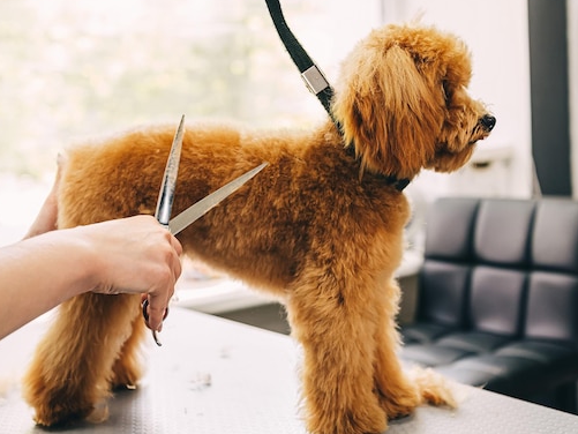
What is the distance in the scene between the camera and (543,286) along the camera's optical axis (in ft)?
6.95

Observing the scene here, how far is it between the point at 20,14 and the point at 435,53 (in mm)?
1535

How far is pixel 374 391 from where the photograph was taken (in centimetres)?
102

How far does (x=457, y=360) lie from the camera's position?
2.02 meters

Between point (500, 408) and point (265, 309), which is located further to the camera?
point (265, 309)

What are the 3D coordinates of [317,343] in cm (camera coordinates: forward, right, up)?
(92, 4, -16)

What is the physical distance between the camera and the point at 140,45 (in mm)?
2320

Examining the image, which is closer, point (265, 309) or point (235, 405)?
point (235, 405)

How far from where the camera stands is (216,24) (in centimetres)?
249

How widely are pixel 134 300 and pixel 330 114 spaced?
0.37 meters

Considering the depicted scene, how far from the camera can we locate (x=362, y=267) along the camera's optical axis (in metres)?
0.92

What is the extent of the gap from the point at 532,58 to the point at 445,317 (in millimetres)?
910

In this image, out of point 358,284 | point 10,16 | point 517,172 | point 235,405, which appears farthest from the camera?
point 517,172

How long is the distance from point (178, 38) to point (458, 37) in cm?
159

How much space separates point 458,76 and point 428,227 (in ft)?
5.09

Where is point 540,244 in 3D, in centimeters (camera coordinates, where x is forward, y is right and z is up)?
(213, 74, -8)

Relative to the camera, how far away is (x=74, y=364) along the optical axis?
39.9 inches

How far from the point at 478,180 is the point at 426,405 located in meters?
1.66

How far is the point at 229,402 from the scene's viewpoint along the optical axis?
1124mm

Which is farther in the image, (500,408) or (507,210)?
(507,210)

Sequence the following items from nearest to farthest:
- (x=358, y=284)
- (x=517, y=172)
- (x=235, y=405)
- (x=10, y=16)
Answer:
(x=358, y=284), (x=235, y=405), (x=10, y=16), (x=517, y=172)

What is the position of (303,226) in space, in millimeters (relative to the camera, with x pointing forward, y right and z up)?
(942, 19, -13)

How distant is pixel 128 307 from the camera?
101 centimetres
